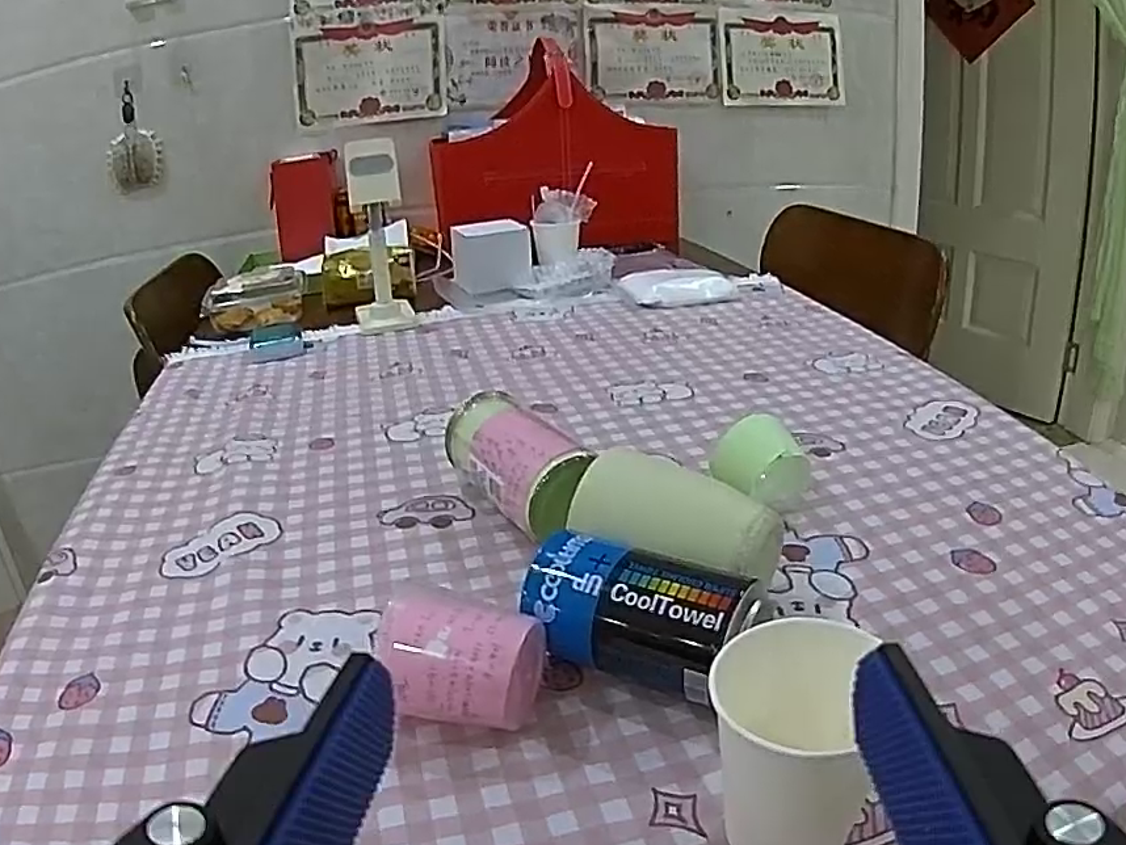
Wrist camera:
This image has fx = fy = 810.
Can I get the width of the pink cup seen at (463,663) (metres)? 0.078
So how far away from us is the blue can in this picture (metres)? 0.362
